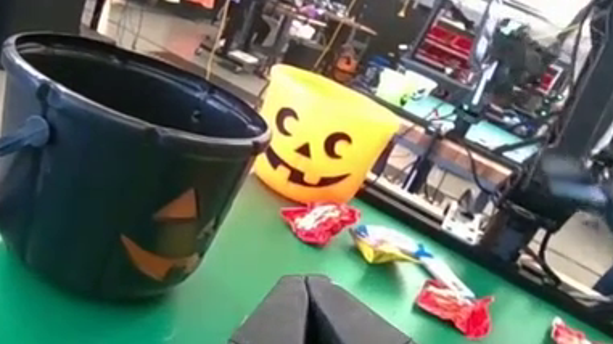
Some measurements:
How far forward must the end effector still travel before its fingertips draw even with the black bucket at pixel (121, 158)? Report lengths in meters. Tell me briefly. 0.167 meters ahead.
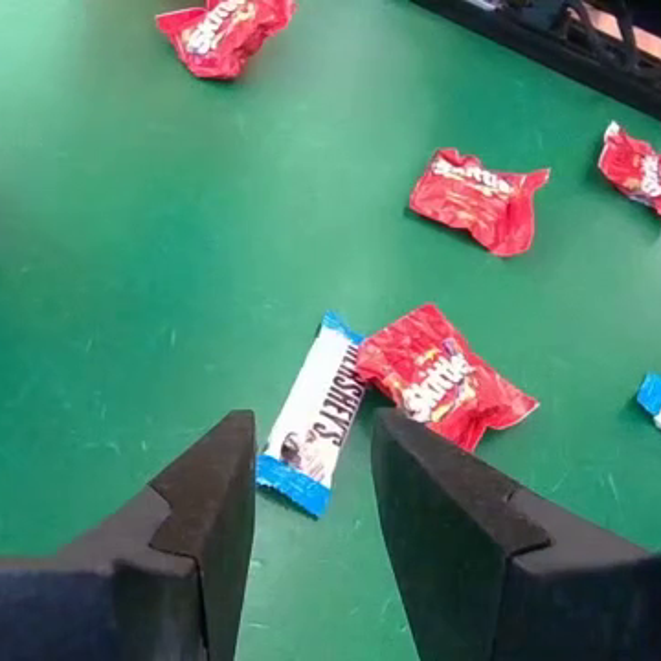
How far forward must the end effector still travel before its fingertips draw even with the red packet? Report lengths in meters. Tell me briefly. 0.153 meters ahead.
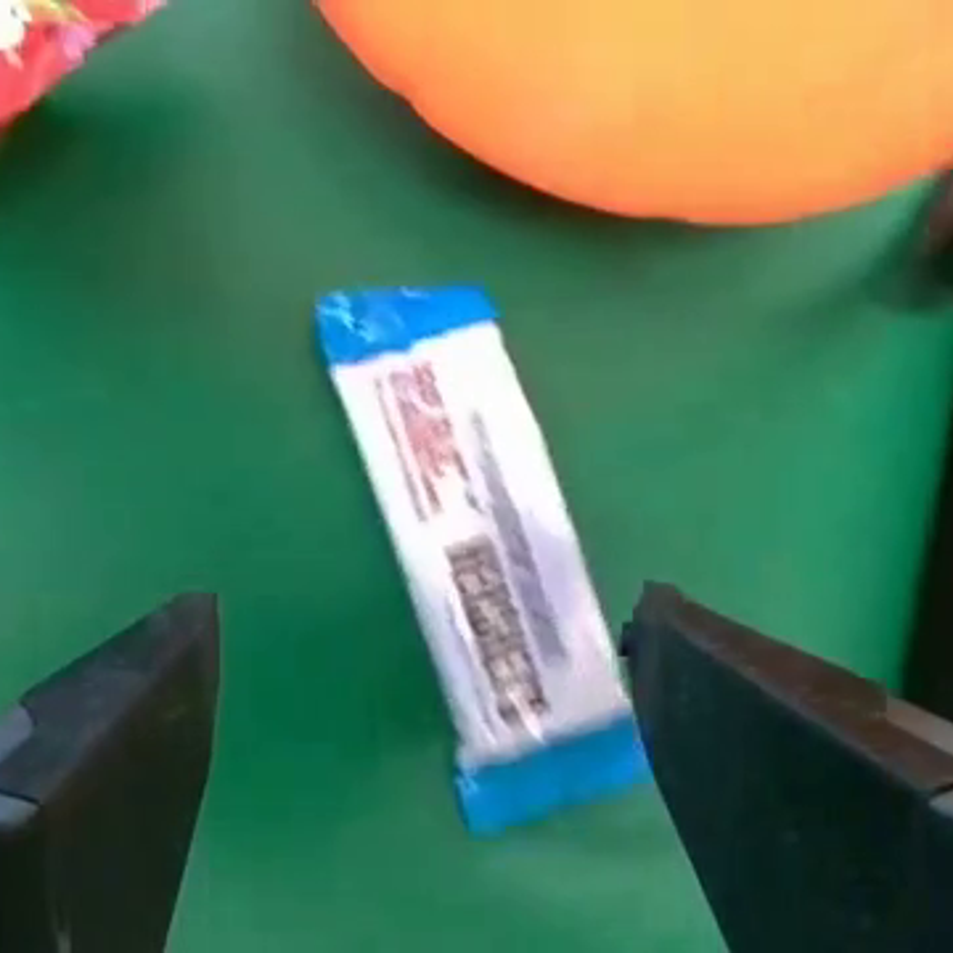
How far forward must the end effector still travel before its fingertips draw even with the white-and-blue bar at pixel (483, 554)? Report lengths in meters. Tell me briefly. 0.037 meters ahead.
